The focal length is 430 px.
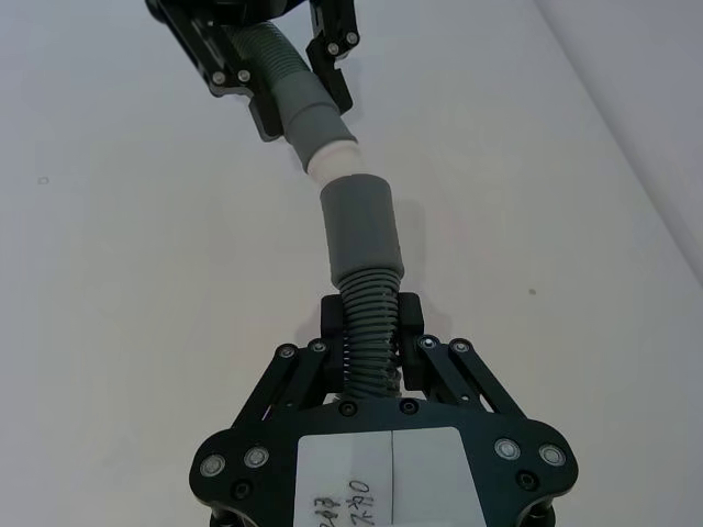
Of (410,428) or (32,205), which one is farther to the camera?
(32,205)

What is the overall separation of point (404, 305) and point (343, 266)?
0.089ft

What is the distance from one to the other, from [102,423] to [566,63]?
444 mm

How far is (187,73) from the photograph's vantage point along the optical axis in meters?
0.315

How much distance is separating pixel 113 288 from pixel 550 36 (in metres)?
0.416

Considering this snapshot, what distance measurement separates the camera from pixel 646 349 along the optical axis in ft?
0.944

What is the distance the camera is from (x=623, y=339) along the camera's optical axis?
0.287 m

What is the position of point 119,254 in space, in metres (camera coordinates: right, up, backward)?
(-0.140, 0.006, -0.257)

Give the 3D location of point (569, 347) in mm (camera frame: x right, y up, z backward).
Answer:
(140, -54, -277)

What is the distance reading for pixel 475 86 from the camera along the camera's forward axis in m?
0.355

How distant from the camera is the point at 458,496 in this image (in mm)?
97

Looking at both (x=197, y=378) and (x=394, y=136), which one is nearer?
(x=197, y=378)

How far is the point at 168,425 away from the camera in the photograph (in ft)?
0.746

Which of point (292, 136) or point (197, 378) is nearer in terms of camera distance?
point (292, 136)

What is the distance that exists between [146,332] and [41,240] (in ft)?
0.290

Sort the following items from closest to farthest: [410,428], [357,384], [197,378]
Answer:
1. [410,428]
2. [357,384]
3. [197,378]

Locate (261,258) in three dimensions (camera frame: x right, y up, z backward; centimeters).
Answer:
(-5.7, 0.3, -26.9)

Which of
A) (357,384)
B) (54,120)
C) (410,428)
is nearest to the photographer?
(410,428)

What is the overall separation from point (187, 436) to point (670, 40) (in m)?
0.465

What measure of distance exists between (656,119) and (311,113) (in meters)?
0.358

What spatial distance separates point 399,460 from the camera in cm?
10.5

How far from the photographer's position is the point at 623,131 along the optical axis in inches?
14.59

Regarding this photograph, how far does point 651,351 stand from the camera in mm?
288
